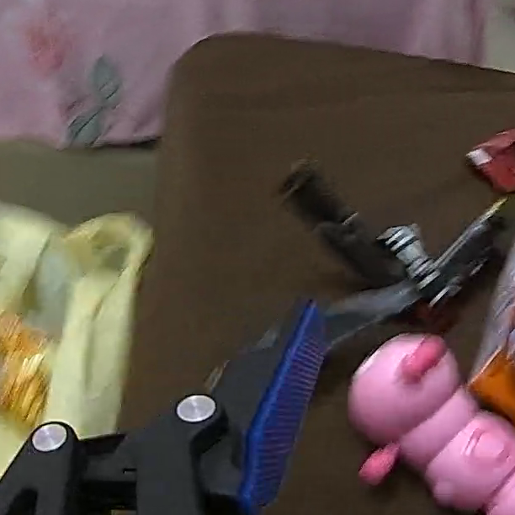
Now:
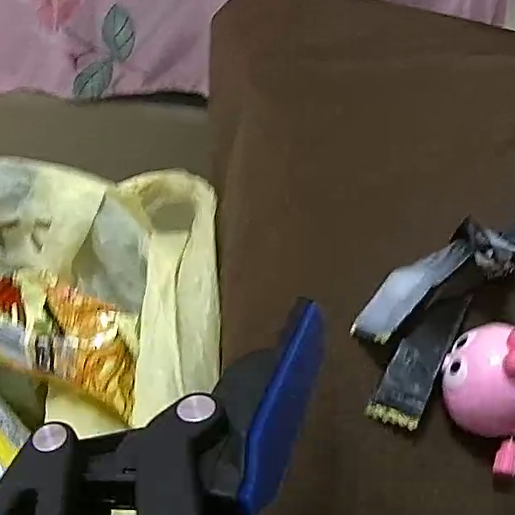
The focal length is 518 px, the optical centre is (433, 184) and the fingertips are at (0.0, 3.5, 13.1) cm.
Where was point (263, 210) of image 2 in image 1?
[191, 253]
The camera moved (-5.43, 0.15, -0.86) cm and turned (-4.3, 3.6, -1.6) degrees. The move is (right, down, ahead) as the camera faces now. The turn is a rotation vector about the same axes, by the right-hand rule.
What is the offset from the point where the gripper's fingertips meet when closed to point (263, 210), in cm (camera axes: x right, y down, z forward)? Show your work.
Match in image 1: (191, 253)
Lens distortion: too large to triangulate
Estimated depth ≈ 20.6 cm
Right of the camera ≈ -7.0 cm
Down from the camera ≈ 1.1 cm
Offset = (right, down, depth) - fingertips = (-7.0, 1.1, 20.6) - (0.0, 3.5, 13.1) = (-7.0, -2.4, 7.5) cm
If I closed now, would that point be between the fingertips? no
